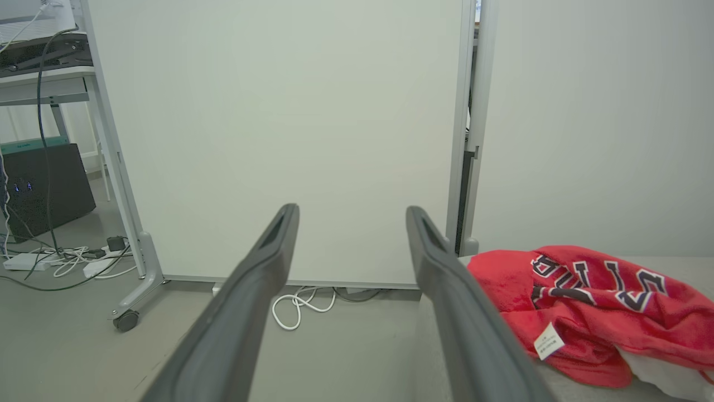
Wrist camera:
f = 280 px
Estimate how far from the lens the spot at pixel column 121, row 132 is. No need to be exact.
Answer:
Depth: 78 centimeters.
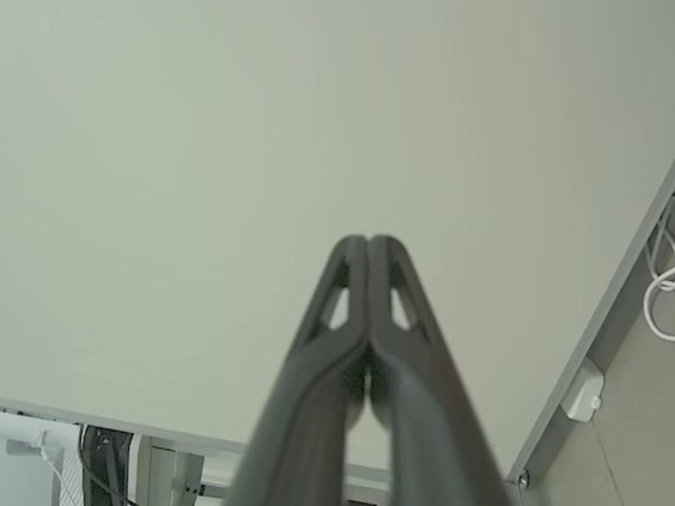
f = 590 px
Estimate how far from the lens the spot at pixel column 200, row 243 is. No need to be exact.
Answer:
Depth: 85 centimeters.
